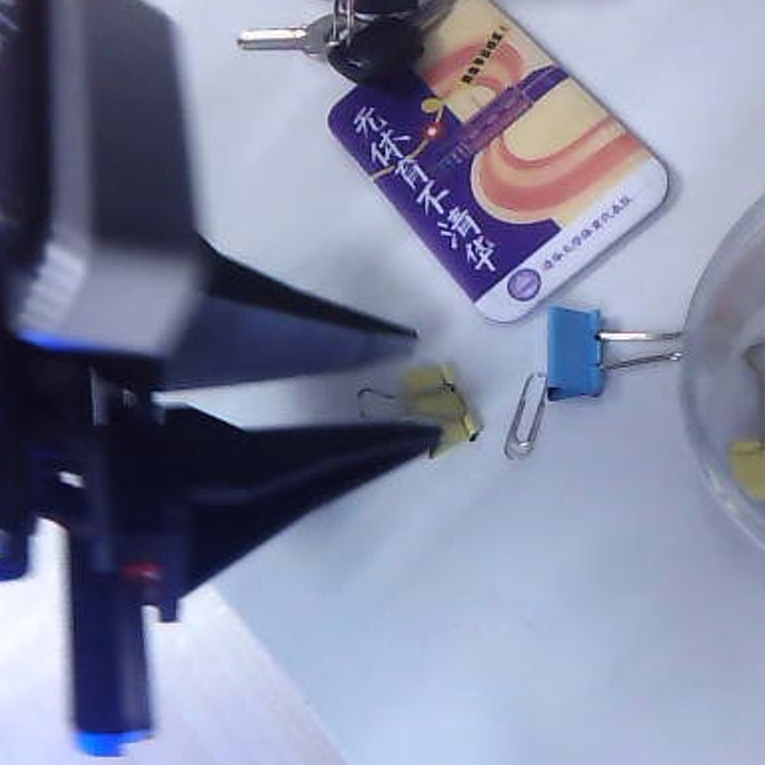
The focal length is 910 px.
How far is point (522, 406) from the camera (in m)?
0.270
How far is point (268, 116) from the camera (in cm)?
33.5
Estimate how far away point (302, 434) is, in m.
0.223
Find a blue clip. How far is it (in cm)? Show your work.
Position in the image: (574, 374)
Edges: (576, 310), (576, 396)
Size in pixels = 396 - 310 = 86 px
Real size ≈ 2.6 cm
Distance = focal length · real size / size in pixels = 910 · 2.6 / 86 = 27.5 cm
